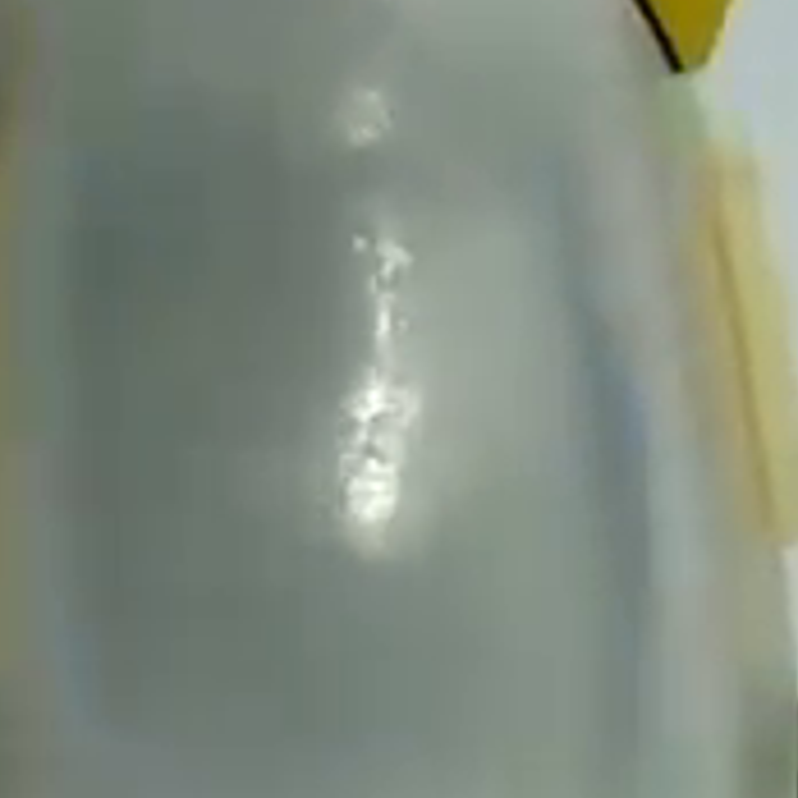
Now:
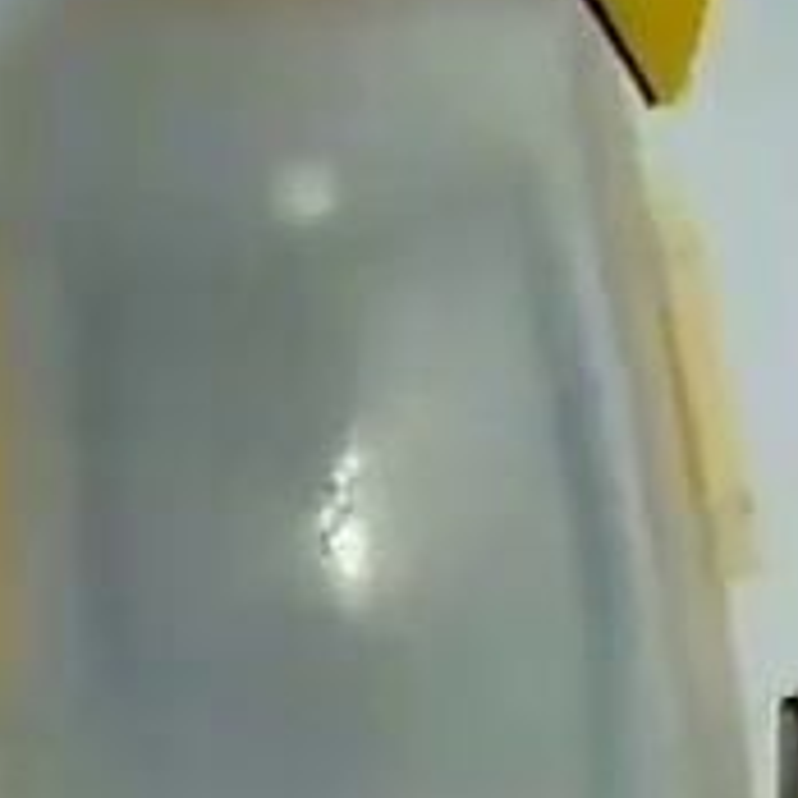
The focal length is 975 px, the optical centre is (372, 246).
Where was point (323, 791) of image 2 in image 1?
[554, 184]
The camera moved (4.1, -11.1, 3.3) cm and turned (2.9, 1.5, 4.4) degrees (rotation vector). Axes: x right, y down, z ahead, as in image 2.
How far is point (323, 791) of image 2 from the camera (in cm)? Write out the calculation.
In image 1: (554, 184)
Lens distortion: too large to triangulate
Depth ≈ 16.7 cm
